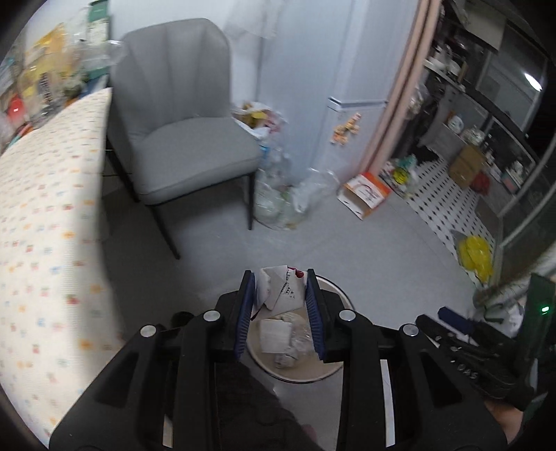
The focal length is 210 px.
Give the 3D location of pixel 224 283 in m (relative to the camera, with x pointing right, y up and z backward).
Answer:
(-0.223, -0.254, -0.849)

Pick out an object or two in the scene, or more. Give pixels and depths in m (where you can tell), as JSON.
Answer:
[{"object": "round beige trash bin", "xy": [325, 370], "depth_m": 0.363}, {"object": "crumpled white paper wrapper", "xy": [281, 288], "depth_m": 0.119}, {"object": "dotted cloth", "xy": [38, 215]}]

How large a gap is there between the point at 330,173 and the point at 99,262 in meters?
0.82

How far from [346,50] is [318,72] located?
0.541 ft

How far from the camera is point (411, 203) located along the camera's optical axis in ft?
4.36

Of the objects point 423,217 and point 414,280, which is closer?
point 414,280

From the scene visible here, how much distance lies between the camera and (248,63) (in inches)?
34.58

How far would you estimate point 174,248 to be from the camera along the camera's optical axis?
81.5 cm

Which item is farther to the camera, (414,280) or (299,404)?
(414,280)

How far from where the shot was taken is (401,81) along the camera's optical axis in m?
0.76

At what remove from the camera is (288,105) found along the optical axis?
91.4 centimetres

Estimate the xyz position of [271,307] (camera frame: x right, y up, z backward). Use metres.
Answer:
(-0.003, -0.047, -0.112)

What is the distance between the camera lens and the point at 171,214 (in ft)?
3.28

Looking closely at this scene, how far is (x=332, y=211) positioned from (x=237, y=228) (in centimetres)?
52.2

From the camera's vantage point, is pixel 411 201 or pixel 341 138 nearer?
pixel 341 138

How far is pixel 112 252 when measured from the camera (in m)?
0.83

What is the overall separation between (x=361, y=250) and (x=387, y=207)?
421 mm

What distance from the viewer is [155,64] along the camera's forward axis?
1.800 ft
